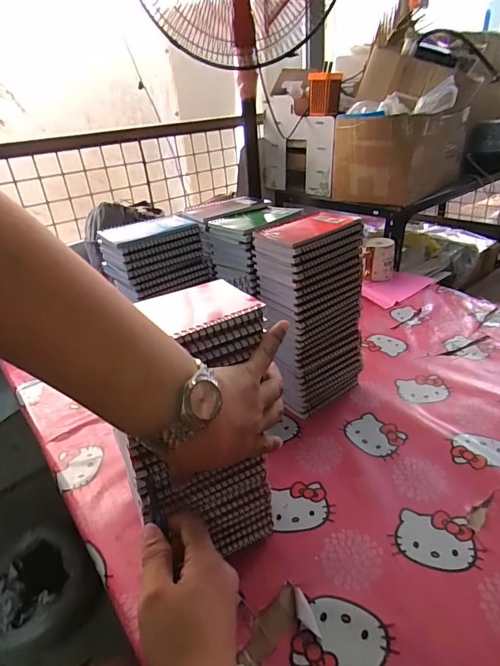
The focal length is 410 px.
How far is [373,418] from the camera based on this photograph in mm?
632

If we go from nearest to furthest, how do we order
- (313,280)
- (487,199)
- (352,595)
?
1. (352,595)
2. (313,280)
3. (487,199)

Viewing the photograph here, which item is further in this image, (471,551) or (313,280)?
(313,280)

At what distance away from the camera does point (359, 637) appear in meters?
0.379

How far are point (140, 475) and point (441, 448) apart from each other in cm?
41.4

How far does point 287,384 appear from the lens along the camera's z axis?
0.613m

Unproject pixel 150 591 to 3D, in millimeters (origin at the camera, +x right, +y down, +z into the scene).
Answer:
(-66, 172, 274)

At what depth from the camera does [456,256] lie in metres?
1.371

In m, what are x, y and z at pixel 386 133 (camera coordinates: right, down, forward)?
(0.325, -0.478, 0.984)

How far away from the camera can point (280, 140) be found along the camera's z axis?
51.59 inches

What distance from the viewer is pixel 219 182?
4.263 ft

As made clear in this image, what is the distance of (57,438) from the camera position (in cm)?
64.3

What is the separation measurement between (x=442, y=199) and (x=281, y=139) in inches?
20.62

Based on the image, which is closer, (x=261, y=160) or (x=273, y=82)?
(x=273, y=82)

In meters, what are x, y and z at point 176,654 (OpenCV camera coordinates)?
(-0.045, 0.196, 0.251)

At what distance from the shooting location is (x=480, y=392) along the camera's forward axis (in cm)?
66.1

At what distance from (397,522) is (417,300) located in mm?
601

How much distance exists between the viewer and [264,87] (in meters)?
1.225

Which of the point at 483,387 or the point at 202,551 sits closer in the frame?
the point at 202,551

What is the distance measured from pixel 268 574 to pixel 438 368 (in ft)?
1.532

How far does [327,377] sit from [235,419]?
387 mm

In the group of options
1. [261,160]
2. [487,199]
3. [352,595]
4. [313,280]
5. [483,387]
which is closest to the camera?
[352,595]

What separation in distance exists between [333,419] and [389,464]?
4.28 inches
